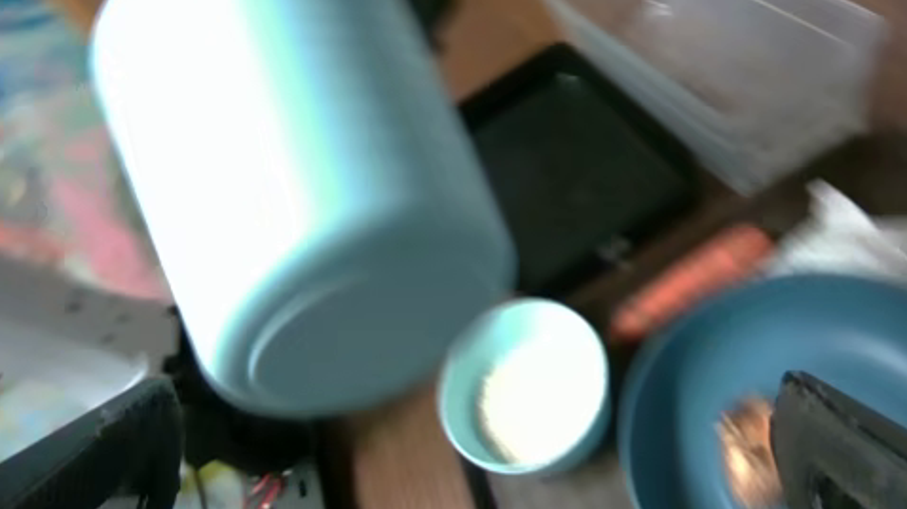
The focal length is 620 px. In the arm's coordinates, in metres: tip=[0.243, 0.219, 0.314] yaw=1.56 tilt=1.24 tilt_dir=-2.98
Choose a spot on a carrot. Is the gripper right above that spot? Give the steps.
Carrot: at (687, 282)
Spot straight below the gripper: below the image
Error right in the image ≈ 0.013 m
Error up in the image ≈ 0.221 m
Image right, in the arm's axes = (cos(yaw), sin(yaw)) = (cos(1.56), sin(1.56)) = (0.011, 1.000)
Image up, in the arm's axes = (-sin(yaw), cos(yaw)) = (-1.000, 0.011)
Move = error right · image right + error up · image up = 0.013 · (0.011, 1.000) + 0.221 · (-1.000, 0.011) = (-0.221, 0.015) m
Target = tip + move = (0.243, 0.219) + (-0.221, 0.015) = (0.022, 0.234) m
Length of the move = √((-0.221)² + 0.015²) = 0.222 m
Lined up (within 0.02 m)? 0.222 ≥ 0.02, so no
